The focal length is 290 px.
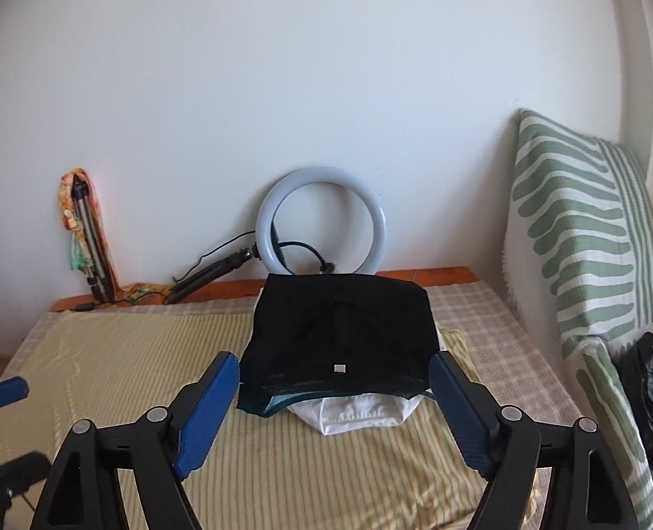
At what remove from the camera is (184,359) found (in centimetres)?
41.6

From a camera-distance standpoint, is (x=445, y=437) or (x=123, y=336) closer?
(x=445, y=437)

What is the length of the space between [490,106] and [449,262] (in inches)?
14.89

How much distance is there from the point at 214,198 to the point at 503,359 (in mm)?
595

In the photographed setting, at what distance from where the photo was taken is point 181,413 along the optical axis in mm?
70

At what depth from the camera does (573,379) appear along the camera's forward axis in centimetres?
34.7

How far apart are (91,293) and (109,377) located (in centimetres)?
36.9

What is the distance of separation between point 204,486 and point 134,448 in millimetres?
291

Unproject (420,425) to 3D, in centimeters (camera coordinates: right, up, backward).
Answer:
(11.5, -19.7, -30.4)

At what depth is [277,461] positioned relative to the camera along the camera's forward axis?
0.276m

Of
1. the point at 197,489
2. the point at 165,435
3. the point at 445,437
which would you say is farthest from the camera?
the point at 445,437

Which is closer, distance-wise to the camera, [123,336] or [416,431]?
[416,431]

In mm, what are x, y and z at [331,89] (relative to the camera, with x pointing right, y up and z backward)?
(7, 311, -449)

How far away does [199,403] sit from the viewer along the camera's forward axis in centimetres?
7.6

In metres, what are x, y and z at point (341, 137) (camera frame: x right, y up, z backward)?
(0.027, 0.234, -0.496)

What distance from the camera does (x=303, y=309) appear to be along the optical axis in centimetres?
39.4

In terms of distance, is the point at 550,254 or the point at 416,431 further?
the point at 550,254

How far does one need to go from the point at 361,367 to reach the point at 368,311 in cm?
8.0

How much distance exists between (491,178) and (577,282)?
0.966ft

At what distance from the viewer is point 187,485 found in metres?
0.237

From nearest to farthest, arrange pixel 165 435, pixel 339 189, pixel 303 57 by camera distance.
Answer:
pixel 165 435
pixel 303 57
pixel 339 189

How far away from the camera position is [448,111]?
0.476 metres

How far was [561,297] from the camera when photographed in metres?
0.412
